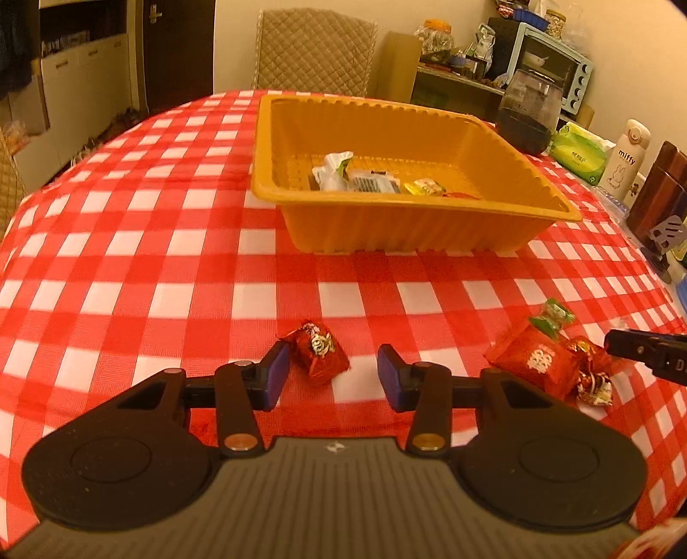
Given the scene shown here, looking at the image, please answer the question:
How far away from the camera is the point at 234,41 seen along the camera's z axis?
3.449ft

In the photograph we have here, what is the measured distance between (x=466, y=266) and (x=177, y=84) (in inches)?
126.37

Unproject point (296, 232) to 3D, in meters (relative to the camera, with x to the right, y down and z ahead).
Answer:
(-0.026, -0.026, 0.213)

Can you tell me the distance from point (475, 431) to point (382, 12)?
4.788 ft

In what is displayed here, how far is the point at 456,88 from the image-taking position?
1.249 meters

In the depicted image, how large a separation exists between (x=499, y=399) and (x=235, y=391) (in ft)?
0.236

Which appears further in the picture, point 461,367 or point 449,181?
point 449,181

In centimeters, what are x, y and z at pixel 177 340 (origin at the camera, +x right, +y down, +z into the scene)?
(-9.1, 4.0, 16.7)

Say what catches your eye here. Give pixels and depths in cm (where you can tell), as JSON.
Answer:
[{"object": "green tissue pack", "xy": [576, 151], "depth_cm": 51.8}, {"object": "red packet", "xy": [532, 362], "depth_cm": 16.2}, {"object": "red-wrapped candy", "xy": [320, 355], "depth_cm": 15.5}, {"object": "red-and-white checked counter", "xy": [129, 259], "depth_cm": 20.4}, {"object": "white bottle", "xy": [620, 159]}, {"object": "orange tray", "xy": [408, 231], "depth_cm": 22.4}]

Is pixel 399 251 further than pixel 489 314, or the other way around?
pixel 399 251

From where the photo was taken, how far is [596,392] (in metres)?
0.150

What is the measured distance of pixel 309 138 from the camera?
332 mm

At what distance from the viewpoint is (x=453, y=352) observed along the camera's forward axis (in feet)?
0.612

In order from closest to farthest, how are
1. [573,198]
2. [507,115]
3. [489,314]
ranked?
[489,314] < [573,198] < [507,115]

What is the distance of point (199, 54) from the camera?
2.213 metres

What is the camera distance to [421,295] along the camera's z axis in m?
0.218

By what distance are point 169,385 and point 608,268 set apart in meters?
0.440

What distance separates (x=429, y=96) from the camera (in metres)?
1.282
